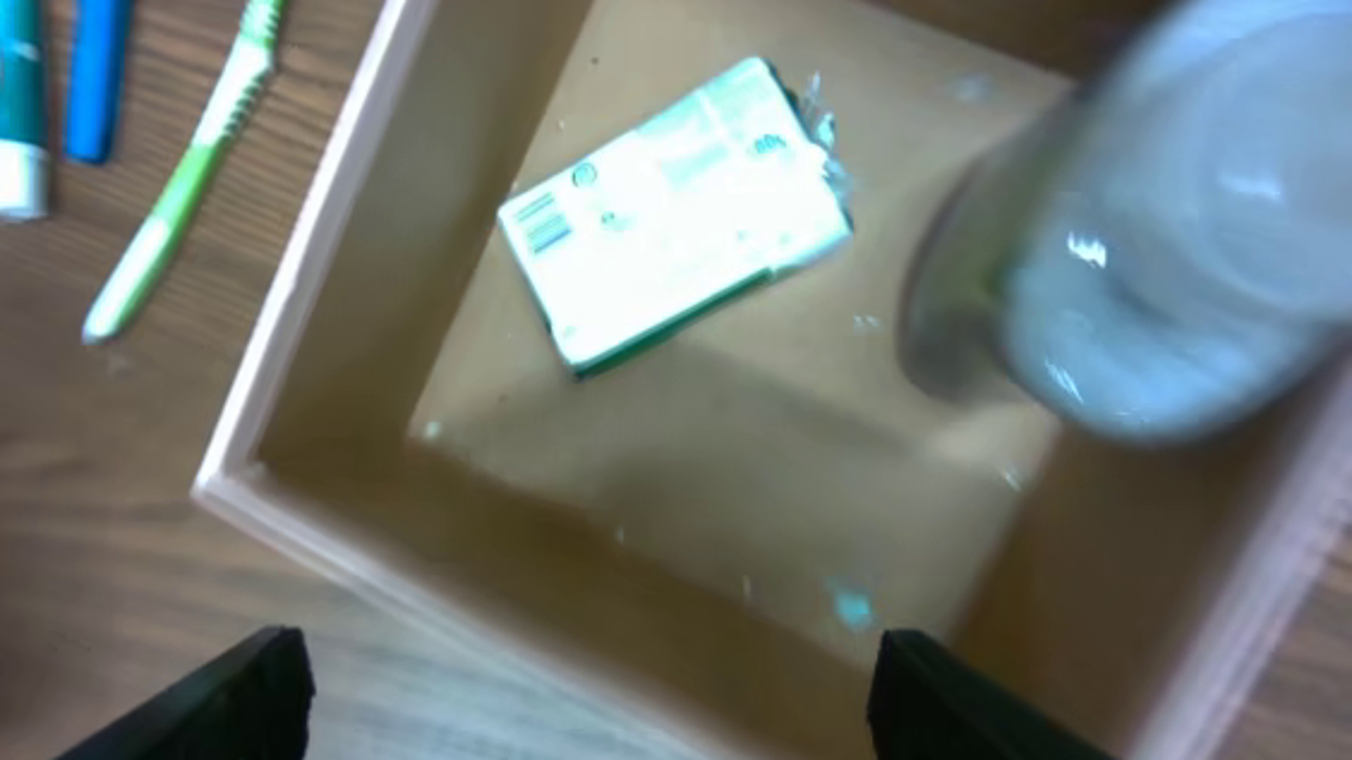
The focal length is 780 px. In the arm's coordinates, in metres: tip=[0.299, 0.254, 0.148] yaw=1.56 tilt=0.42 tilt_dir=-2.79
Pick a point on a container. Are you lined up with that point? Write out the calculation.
Container: at (667, 526)
Going straight down, the gripper lands at: (657, 485)
Offset right in the image ≈ 0.003 m
Offset up in the image ≈ -0.013 m
Image right, in the arm's axes = (cos(yaw), sin(yaw)) = (cos(1.56), sin(1.56)) = (0.011, 1.000)
Image up, in the arm's axes = (-sin(yaw), cos(yaw)) = (-1.000, 0.011)
Move = offset right × image right + offset up × image up = 0.003 × (0.011, 1.000) + (-0.013) × (-1.000, 0.011) = (0.013, 0.003) m
Target = tip + move = (0.299, 0.254) + (0.013, 0.003) = (0.312, 0.257) m
Distance to move = √(0.013² + 0.003²) = 0.013 m
Lined up (within 0.02 m)? 0.013 < 0.02, so yes
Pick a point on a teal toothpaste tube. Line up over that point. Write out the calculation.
Teal toothpaste tube: at (1, 68)
Going straight down, the gripper lands at: (657, 485)
Offset right in the image ≈ -0.227 m
Offset up in the image ≈ 0.139 m
Image right, in the arm's axes = (cos(yaw), sin(yaw)) = (cos(1.56), sin(1.56)) = (0.011, 1.000)
Image up, in the arm's axes = (-sin(yaw), cos(yaw)) = (-1.000, 0.011)
Move = offset right × image right + offset up × image up = -0.227 × (0.011, 1.000) + 0.139 × (-1.000, 0.011) = (-0.141, -0.225) m
Target = tip + move = (0.299, 0.254) + (-0.141, -0.225) = (0.158, 0.029) m
Distance to move = √((-0.141)² + (-0.225)²) = 0.266 m
Lined up already (within 0.02 m)? 0.266 ≥ 0.02, so no
